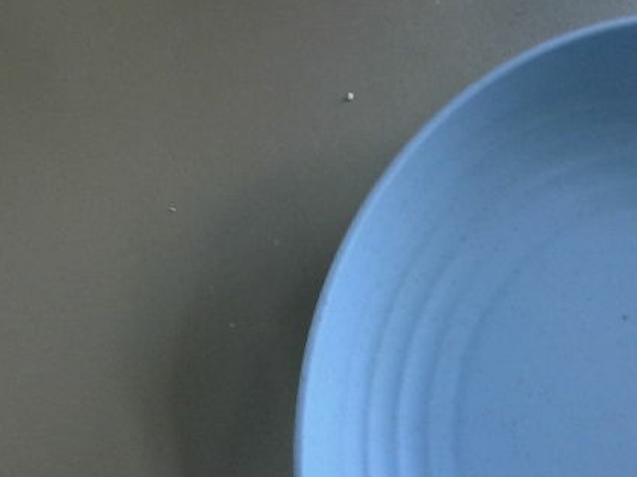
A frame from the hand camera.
Compare the depth of pixel (399,46) and pixel (329,366); which is closer to the camera?
Pixel (329,366).
Please tell me the depth of pixel (385,125) as seen from the camera.
0.206 m.
Does pixel (318,234) fall at a range of less than 0.1 m from the camera? Write 1 for yes and 0 for no.
0
please estimate depth for pixel (344,186)
0.201 m.
If you stretched a string from pixel (371,301) straight to pixel (385,125), how long would it be?
0.056 m.
Pixel (237,132) — depth?
0.199 m.
